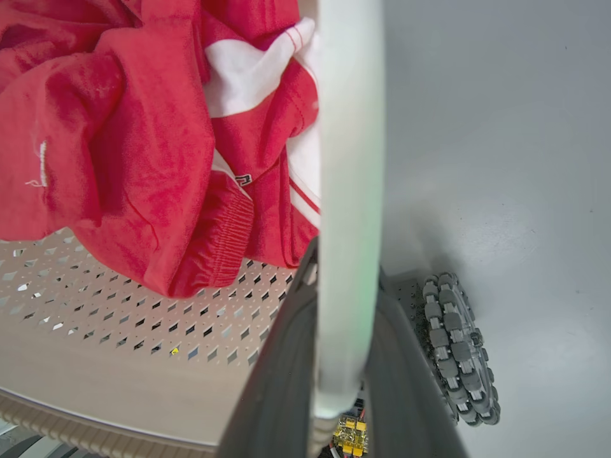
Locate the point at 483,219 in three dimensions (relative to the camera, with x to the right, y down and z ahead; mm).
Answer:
(201, -11, 340)

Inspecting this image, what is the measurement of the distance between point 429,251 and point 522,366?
0.719ft

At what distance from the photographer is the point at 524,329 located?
1.242 feet

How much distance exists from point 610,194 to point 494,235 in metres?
0.117

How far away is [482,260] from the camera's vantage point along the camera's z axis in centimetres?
35.9

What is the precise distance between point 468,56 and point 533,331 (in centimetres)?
34.0

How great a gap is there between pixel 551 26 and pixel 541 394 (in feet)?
1.517

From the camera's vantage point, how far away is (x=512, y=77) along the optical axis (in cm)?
27.7

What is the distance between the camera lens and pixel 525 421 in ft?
1.450

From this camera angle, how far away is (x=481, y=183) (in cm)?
32.4

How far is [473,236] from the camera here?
0.351 m

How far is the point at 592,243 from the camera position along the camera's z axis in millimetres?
311

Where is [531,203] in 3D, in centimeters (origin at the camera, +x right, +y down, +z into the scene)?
(24.3, -2.7, 31.6)

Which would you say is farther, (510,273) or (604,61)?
(510,273)

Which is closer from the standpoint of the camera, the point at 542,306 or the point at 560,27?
the point at 560,27

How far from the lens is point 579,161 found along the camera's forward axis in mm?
285

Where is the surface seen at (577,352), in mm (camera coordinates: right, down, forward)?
(350, 160, 369)

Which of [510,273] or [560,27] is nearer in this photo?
[560,27]

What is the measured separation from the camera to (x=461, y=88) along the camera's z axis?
29.5cm

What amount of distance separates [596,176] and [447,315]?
0.685 feet

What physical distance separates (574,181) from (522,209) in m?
0.055
